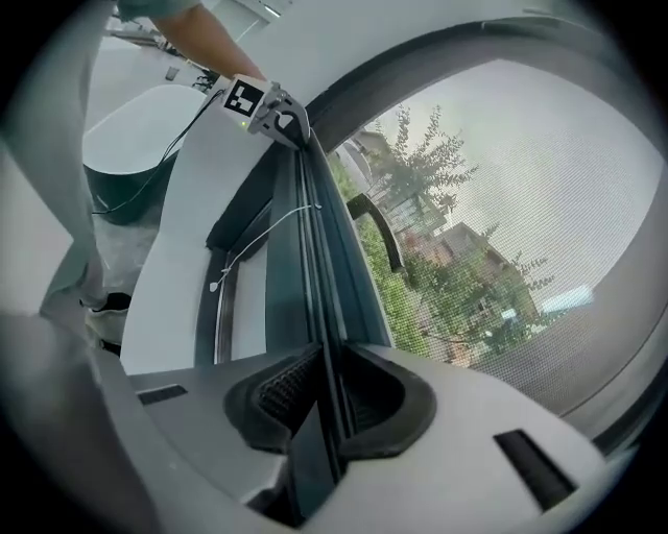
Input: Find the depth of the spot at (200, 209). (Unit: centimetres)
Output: 49.3 cm
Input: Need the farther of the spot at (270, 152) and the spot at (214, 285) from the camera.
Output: The spot at (214, 285)
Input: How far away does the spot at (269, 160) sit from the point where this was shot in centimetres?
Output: 42.4 cm
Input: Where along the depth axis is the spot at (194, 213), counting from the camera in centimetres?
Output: 49.7 cm
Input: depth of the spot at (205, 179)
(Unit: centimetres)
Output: 41.0 cm
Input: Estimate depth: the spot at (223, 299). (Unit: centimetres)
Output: 61.4 cm
